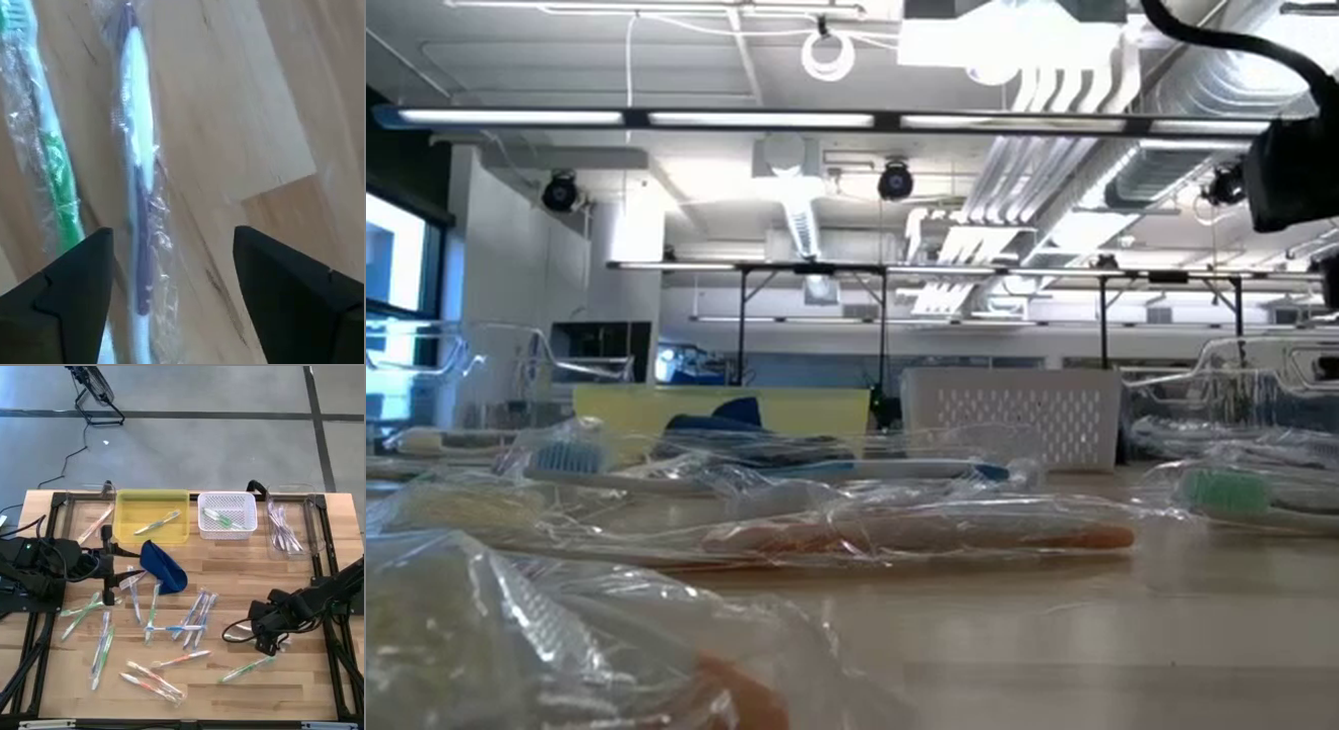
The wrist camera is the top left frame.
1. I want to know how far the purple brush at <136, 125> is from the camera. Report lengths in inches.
Approximately 5.0 in.
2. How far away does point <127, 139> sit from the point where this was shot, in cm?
Somewhere near 12.7 cm.
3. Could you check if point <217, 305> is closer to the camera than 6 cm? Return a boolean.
false
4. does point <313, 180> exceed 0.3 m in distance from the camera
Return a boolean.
false
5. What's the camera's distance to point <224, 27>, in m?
Somewhere near 0.132 m.
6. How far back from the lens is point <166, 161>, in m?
Close to 0.137 m.
